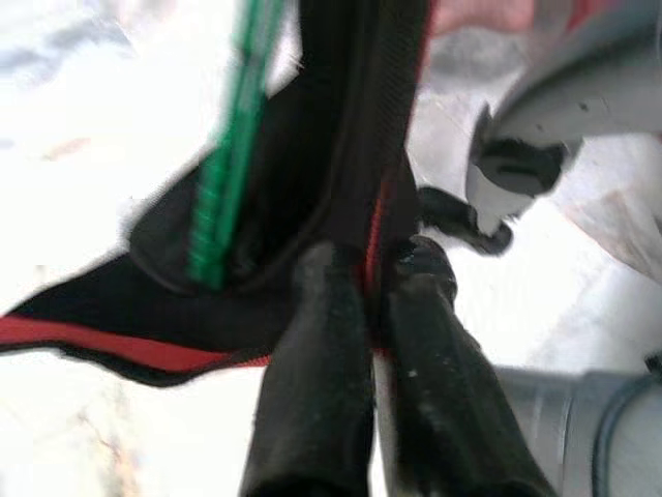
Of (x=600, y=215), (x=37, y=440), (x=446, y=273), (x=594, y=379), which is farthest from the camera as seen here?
(x=600, y=215)

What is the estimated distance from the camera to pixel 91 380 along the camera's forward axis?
703mm

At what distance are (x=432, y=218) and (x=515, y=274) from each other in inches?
7.22

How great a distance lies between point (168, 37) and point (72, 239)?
431mm

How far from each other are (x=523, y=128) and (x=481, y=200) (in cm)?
14.2

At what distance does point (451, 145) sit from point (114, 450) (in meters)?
0.805

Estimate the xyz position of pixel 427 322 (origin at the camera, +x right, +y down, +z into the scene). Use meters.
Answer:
(0.016, 0.012, 0.069)

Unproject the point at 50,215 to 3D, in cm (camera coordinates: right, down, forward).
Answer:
(-51.7, -6.2, 74.9)

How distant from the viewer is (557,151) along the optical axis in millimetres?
384

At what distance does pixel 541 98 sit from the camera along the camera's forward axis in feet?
1.102

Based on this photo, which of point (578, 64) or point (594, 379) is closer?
point (594, 379)

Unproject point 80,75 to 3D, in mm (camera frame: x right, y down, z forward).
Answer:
(-491, -338, 796)

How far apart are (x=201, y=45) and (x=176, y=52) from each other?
50 mm

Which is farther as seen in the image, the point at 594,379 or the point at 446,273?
the point at 594,379

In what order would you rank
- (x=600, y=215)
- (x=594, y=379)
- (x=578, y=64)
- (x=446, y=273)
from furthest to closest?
(x=600, y=215), (x=578, y=64), (x=594, y=379), (x=446, y=273)

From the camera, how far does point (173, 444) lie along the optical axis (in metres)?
0.691

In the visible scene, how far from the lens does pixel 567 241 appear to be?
77.9 cm

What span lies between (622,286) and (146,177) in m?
0.908

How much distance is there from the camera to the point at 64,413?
69.3cm

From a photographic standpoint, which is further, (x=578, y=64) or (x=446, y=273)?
(x=578, y=64)

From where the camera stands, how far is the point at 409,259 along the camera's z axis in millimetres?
89

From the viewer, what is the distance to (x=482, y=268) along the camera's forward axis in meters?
0.754

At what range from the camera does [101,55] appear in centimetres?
80.3
